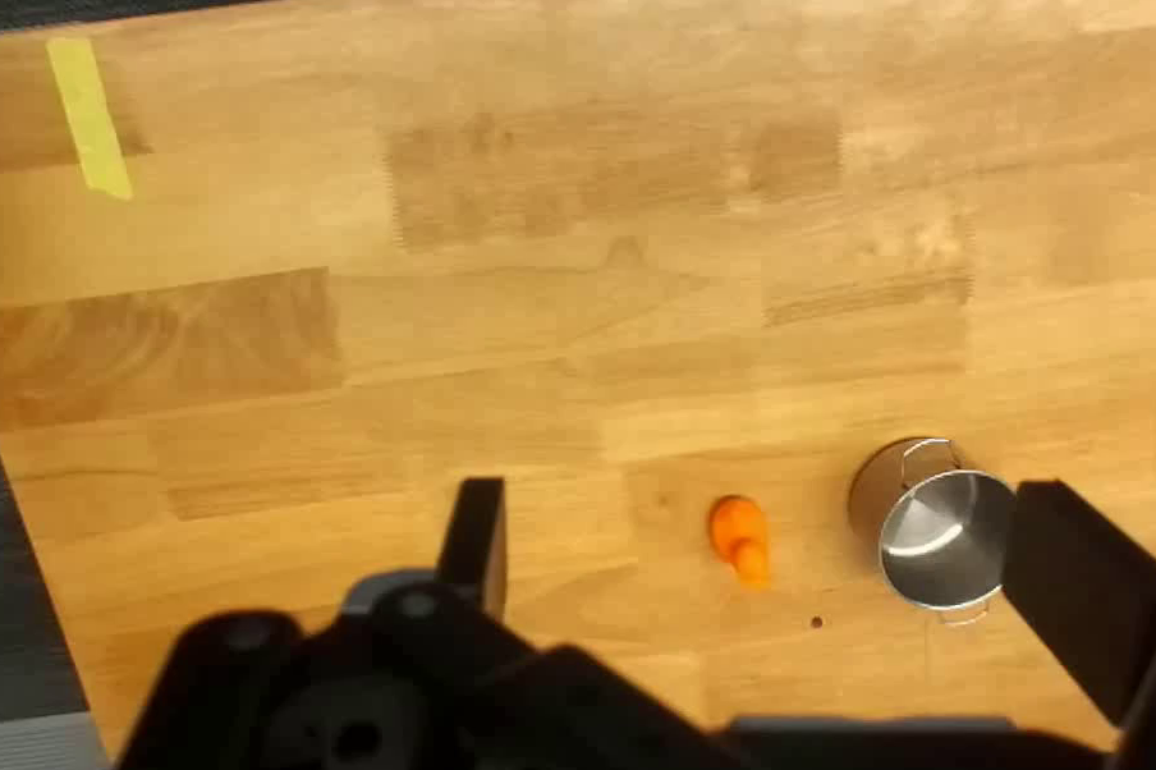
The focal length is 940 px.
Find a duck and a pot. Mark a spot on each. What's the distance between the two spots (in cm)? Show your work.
Duck: pixel (741, 536), depth ≈ 60.8 cm
Pot: pixel (872, 500), depth ≈ 61.7 cm
Difference in the image plane ≈ 9.1 cm
Depth difference = 61.7 - 60.8 = 0.9 cm
Total distance = sqrt(difference in the image plane^2 + depth difference^2) = sqrt(9.1^2 + 0.9^2) = 9.1 cm
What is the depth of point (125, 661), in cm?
65.0
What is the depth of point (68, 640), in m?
0.642
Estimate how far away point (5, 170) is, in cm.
54.0
